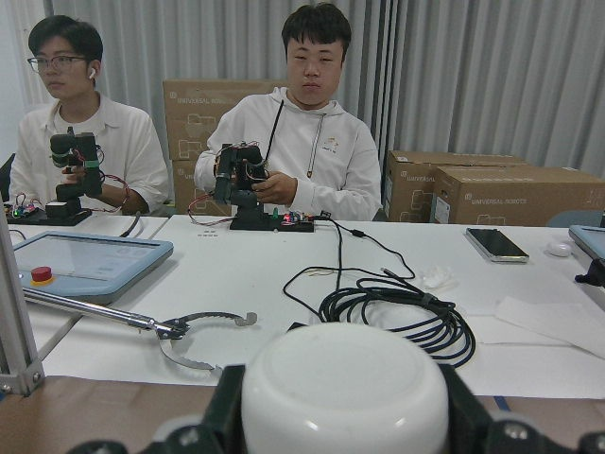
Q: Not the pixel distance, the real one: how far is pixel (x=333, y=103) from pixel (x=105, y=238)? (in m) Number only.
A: 0.84
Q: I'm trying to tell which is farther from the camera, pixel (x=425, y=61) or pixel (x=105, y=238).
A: pixel (x=425, y=61)
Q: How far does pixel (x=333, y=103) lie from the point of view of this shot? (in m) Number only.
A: 1.41
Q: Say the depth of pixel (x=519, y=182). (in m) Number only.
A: 2.51
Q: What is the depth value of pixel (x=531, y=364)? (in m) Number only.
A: 0.60
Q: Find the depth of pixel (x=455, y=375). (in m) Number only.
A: 0.14
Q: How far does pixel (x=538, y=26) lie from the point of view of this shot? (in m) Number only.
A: 3.00
